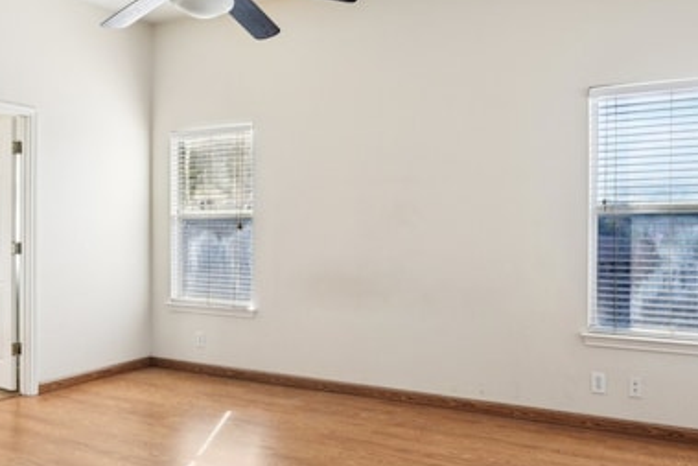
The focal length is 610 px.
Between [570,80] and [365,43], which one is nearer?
[570,80]

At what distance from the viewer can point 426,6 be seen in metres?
4.34

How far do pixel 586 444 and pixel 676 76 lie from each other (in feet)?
7.38

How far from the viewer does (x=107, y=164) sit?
17.7 feet

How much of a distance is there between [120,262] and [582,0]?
14.0 ft

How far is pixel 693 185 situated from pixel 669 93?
57 centimetres

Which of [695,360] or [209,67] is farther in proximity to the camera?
[209,67]

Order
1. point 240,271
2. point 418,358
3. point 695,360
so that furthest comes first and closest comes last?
point 240,271 → point 418,358 → point 695,360

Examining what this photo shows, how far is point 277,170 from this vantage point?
503 cm

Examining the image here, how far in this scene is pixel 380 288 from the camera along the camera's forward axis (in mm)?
4574

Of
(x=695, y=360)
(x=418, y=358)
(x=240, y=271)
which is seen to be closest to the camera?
(x=695, y=360)

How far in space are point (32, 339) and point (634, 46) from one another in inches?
188

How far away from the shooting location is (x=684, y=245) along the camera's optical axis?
11.5 ft

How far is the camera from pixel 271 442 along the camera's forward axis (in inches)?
144

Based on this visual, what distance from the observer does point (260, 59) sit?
5.12 m

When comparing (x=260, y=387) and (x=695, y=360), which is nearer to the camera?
(x=695, y=360)

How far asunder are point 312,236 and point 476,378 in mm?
1683

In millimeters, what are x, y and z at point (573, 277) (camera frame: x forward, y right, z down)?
(3823, 1446, 283)

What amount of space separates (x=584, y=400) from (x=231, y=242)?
3115mm

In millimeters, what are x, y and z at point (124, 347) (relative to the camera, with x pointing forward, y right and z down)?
(5540, -1989, 1015)

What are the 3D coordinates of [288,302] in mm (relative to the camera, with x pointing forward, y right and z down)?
(4997, -487, 570)

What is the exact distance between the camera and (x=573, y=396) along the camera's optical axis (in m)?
3.84

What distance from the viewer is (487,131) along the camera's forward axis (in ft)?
13.5
